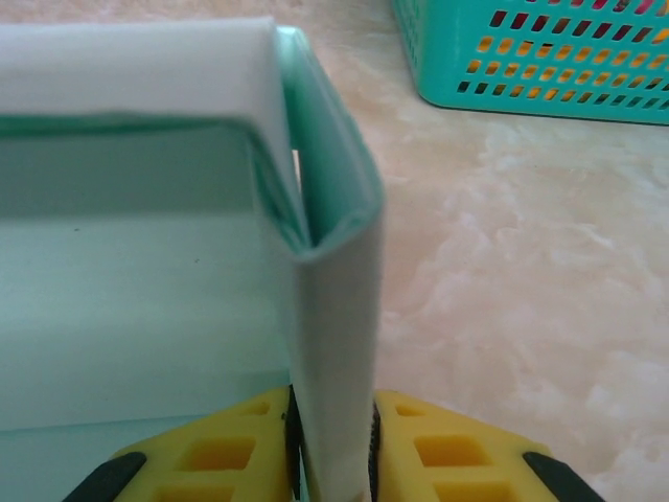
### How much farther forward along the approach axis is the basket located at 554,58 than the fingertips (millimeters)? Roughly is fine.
About 164 mm.

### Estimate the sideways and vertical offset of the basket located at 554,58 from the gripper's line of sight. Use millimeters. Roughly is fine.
113 mm right / 73 mm up.

